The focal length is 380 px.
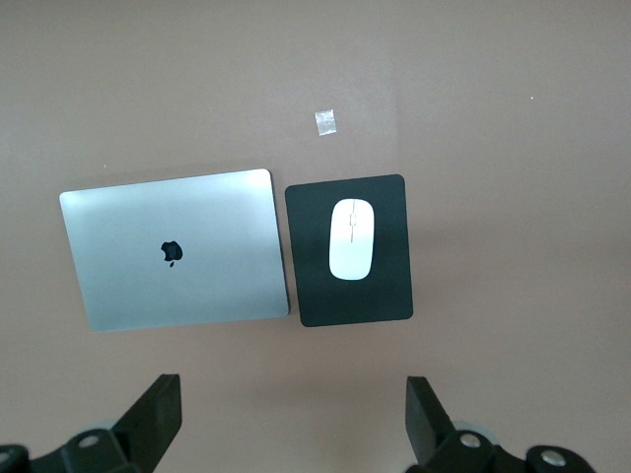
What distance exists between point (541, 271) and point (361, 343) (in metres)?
0.275

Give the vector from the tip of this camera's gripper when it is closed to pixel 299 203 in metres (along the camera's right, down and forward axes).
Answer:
(-0.016, -0.114, 0.366)

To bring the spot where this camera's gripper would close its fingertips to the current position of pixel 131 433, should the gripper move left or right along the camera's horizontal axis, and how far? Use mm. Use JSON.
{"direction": "left", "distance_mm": 46}

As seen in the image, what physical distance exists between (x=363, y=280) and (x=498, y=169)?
0.773ft

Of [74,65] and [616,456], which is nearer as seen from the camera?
[74,65]

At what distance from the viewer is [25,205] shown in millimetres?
550

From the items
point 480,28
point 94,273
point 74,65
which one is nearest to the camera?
point 480,28

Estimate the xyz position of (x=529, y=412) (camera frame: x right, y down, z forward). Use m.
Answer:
(0.323, 0.263, 0.579)

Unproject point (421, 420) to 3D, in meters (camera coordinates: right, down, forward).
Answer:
(0.034, 0.059, 0.125)

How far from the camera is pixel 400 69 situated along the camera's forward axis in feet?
1.600

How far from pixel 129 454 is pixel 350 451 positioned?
1.896 feet

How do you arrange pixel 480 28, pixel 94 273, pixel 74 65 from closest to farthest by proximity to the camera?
pixel 480 28, pixel 74 65, pixel 94 273

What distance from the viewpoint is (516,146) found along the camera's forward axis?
500 millimetres

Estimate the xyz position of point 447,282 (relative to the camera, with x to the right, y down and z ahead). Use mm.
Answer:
(183, 59, 544)

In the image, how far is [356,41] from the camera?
48.4cm

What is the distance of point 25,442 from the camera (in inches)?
25.04

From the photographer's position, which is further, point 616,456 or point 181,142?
point 616,456

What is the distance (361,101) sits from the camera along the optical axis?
19.61 inches

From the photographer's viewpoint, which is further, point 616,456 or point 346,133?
point 616,456

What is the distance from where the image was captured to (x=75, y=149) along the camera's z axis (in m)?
0.530

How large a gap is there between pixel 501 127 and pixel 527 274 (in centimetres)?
20.7

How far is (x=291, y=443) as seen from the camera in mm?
612

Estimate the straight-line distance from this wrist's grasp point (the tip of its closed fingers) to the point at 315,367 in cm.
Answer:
43.7

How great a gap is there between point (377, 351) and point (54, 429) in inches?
21.57

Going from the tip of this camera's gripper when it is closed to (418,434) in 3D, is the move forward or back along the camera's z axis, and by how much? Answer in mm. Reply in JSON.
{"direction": "back", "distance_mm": 34}

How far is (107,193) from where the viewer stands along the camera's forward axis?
21.01 inches

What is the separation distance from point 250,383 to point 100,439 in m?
0.516
